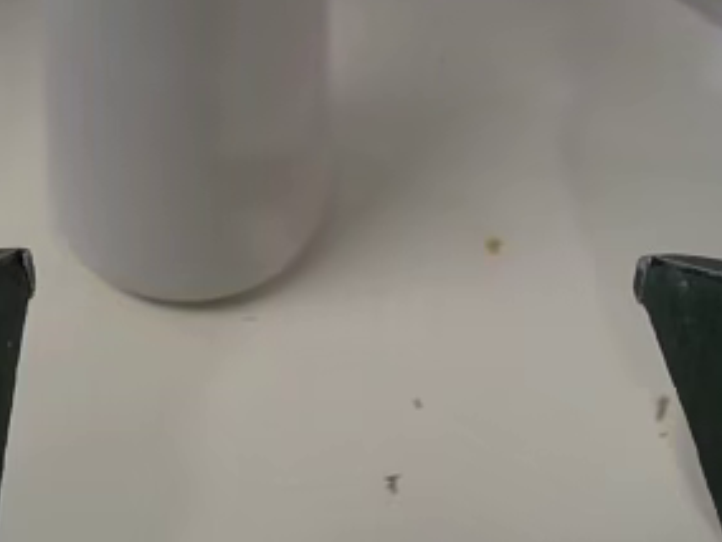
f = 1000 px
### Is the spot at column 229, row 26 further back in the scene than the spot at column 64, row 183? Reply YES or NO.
NO

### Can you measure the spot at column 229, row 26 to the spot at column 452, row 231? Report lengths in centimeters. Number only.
13

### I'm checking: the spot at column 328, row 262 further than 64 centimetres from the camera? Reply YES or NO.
NO

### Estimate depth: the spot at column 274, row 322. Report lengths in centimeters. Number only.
28

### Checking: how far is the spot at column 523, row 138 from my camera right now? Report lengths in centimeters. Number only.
33

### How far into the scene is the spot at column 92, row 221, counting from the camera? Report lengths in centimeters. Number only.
26

